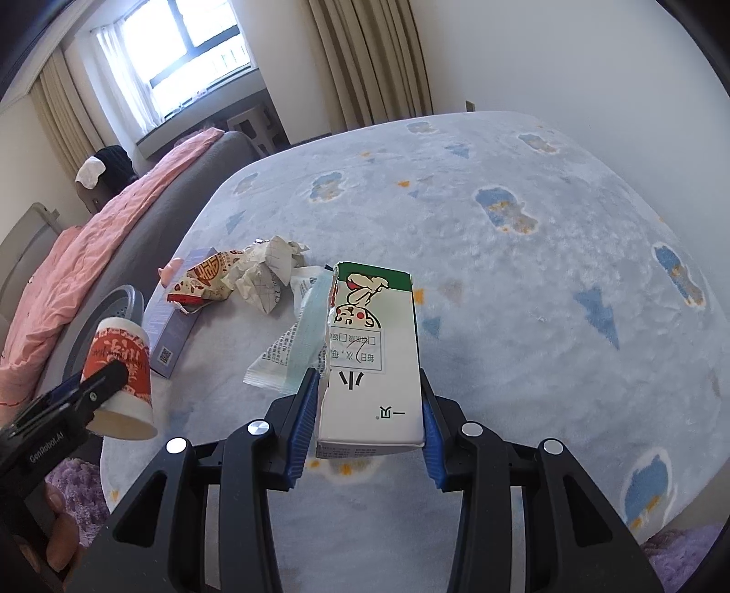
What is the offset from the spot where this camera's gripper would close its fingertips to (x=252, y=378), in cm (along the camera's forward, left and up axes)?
(3.0, 7.2, -0.9)

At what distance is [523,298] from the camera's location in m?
0.182

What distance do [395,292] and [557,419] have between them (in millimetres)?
123

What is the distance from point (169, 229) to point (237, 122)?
5.535 feet

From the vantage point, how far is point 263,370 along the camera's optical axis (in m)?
0.161

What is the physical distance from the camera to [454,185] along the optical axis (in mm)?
287

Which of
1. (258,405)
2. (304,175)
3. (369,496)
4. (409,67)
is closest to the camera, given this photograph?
(369,496)

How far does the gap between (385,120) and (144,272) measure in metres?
1.719

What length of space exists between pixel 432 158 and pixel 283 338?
12.55 inches

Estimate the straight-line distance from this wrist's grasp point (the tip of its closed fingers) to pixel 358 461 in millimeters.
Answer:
56

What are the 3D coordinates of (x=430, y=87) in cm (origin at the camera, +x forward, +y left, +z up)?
(134.8, -41.1, 138.2)

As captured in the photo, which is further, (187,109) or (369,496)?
(187,109)

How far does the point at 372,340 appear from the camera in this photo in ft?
0.357

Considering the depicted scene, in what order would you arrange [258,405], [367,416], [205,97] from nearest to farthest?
[367,416] → [258,405] → [205,97]

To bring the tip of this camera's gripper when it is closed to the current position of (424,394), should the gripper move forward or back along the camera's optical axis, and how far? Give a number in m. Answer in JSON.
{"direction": "back", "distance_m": 0.029}

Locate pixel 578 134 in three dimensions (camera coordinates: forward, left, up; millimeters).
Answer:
(419, -498, 399)

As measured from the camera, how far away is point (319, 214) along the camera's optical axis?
0.312 m

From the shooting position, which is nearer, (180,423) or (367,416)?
(367,416)

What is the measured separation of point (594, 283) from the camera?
16.9 centimetres

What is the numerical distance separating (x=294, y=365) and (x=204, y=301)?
14.2 centimetres

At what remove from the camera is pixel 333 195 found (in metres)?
0.334

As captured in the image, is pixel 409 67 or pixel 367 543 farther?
pixel 409 67

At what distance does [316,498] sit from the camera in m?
0.134

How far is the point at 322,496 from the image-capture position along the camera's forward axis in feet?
0.441

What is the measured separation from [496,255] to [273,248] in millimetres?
179

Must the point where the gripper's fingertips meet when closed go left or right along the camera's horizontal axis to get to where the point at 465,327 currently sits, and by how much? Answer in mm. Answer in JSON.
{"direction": "right", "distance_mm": 66}

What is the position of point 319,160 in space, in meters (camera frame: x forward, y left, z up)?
(0.426, 0.079, 0.244)
